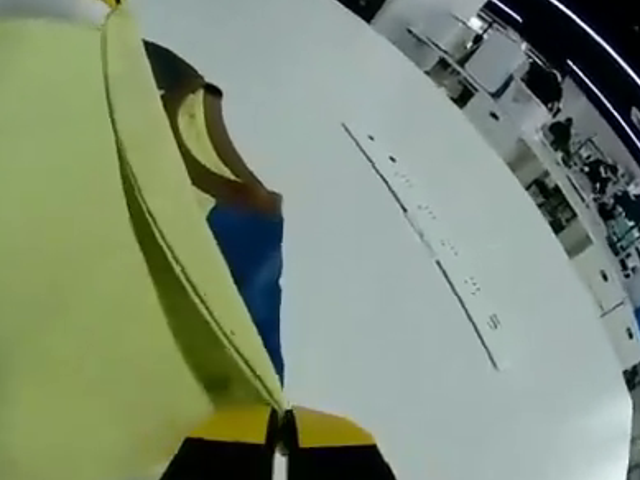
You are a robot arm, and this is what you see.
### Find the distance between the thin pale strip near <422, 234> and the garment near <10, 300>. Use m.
0.300

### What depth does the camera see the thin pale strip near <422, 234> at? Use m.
0.304

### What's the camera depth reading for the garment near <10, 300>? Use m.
0.096

